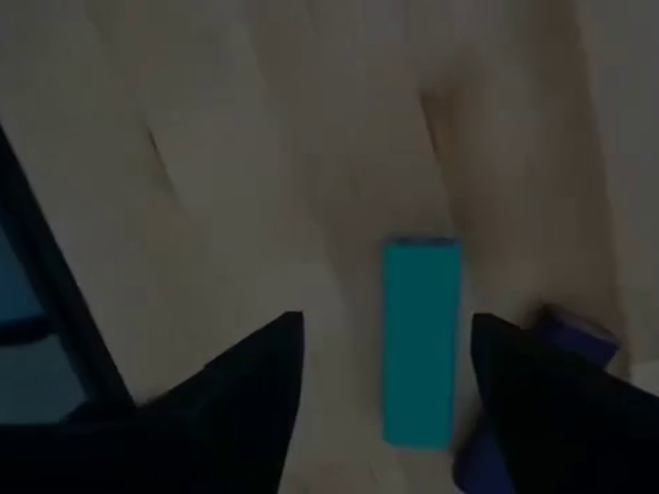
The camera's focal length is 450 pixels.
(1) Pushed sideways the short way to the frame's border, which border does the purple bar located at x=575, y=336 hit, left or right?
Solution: right
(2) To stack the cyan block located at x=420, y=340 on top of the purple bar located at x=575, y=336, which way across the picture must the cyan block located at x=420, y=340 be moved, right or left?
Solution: right
